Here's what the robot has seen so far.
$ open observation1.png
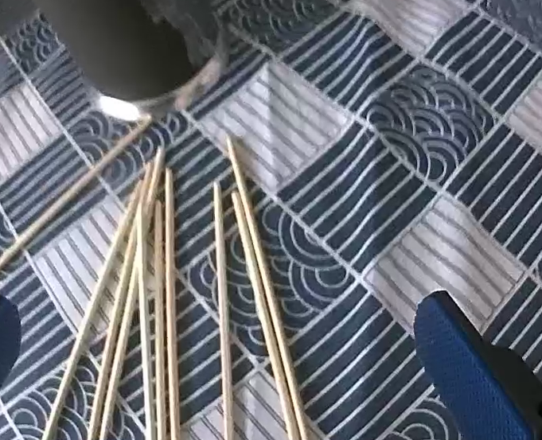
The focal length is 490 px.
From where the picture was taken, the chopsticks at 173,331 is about 27.6 cm away.
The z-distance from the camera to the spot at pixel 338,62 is 33.5 cm.
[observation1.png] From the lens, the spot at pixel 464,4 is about 34.0 cm away.
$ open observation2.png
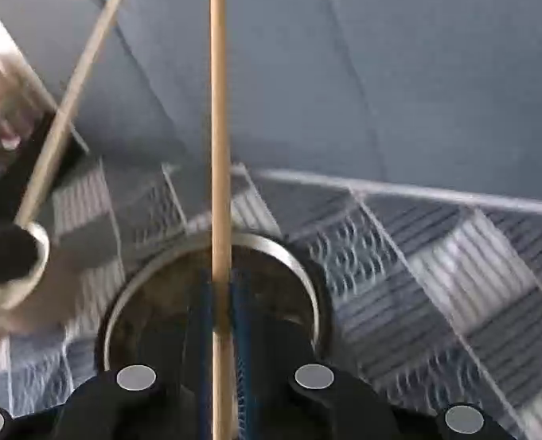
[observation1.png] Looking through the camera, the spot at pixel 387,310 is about 26.9 cm away.
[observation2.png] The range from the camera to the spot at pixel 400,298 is 36.1 cm.
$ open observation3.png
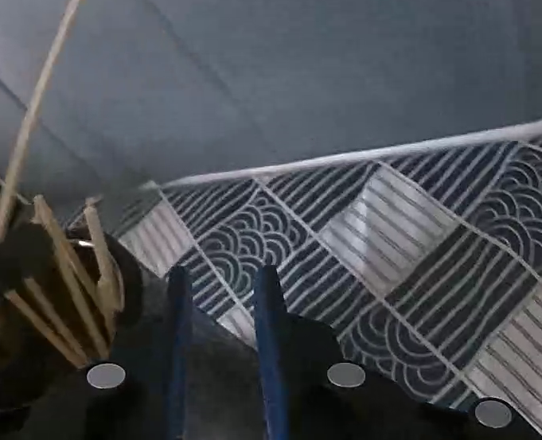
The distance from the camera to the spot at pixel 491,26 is 24.7 cm.
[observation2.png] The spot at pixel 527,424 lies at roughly 27.1 cm from the camera.
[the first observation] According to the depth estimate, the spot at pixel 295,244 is 29.0 cm from the camera.
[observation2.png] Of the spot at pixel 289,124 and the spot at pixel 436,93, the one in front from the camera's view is the spot at pixel 436,93.
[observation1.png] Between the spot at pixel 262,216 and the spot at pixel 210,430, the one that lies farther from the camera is the spot at pixel 262,216.
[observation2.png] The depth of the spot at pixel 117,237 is 48.9 cm.
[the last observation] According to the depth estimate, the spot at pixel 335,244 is 34.9 cm from the camera.
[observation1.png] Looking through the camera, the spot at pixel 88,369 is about 27.7 cm away.
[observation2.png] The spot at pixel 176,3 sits 33.6 cm from the camera.
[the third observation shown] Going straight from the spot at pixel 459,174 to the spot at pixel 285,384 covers 28.4 cm.
